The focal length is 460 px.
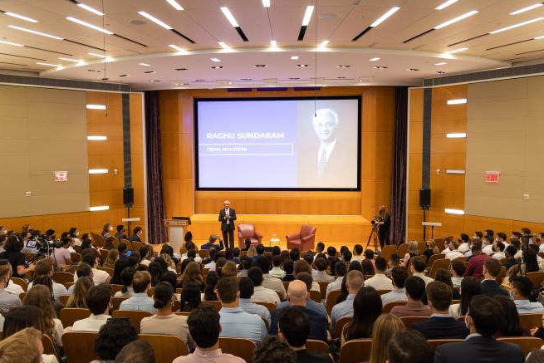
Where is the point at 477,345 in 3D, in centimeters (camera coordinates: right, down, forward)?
(130, 104, 292)

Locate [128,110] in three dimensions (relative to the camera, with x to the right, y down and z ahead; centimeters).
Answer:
(-483, -240, 1551)

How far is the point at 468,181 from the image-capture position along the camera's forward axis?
537 inches

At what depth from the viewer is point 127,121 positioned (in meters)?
15.5

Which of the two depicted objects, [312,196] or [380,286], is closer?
[380,286]

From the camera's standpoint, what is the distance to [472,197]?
532 inches

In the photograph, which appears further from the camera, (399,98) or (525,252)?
(399,98)

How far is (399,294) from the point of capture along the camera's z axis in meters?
5.17

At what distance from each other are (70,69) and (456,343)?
12.2 metres

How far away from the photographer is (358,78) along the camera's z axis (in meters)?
14.0

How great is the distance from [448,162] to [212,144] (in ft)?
25.8

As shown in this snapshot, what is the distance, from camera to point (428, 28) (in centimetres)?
868

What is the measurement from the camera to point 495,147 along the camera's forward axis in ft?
42.4

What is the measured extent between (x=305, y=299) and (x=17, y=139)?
11.9 m

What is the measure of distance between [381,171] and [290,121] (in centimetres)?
357

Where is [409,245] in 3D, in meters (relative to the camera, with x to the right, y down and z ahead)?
(2.85, 1.32, 9.54)

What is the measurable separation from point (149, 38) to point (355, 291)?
688 centimetres

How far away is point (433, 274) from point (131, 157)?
11074 mm

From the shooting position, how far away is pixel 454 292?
5.76m

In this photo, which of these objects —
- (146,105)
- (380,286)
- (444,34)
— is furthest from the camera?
(146,105)

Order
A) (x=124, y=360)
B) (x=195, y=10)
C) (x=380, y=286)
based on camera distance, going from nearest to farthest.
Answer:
(x=124, y=360), (x=380, y=286), (x=195, y=10)

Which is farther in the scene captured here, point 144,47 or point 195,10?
point 144,47

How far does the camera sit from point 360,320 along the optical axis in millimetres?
3777
